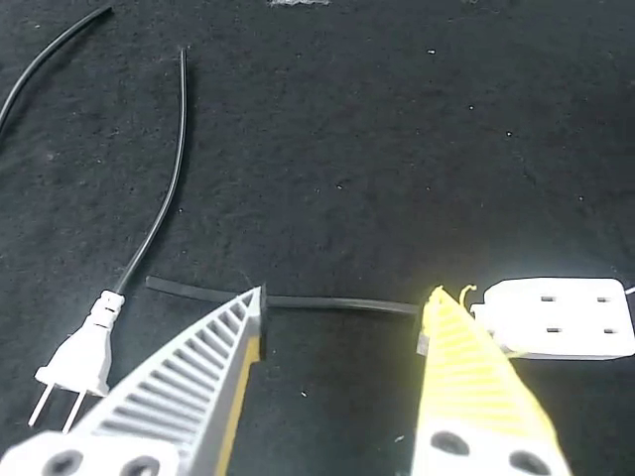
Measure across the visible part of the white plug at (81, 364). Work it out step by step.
Physical size ≈ 2.3 cm
Edges: (59, 347), (107, 386)
Apparent size = √((107 - 59)² + (386 - 347)²) = 62 px
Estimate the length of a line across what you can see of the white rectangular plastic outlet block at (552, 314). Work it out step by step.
Physical size ≈ 3.0 cm
Edges: (552, 278), (552, 358)
Apparent size = 358 - 278 = 80 px
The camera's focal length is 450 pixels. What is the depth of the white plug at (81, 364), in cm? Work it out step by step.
Depth = focal length × physical size / apparent size = 450 × 2.3 / 62 = 16.7 cm
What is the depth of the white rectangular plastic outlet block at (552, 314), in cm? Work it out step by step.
Depth = focal length × physical size / apparent size = 450 × 3.0 / 80 = 16.9 cm
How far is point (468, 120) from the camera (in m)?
0.230
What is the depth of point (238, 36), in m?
0.250
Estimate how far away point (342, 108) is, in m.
0.231
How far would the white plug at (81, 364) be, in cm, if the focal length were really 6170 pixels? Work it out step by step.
Depth = focal length × physical size / apparent size = 6170 × 2.3 / 62 = 228.9 cm
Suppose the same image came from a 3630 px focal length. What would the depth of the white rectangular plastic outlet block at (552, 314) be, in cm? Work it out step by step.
Depth = focal length × physical size / apparent size = 3630 × 3.0 / 80 = 136.1 cm
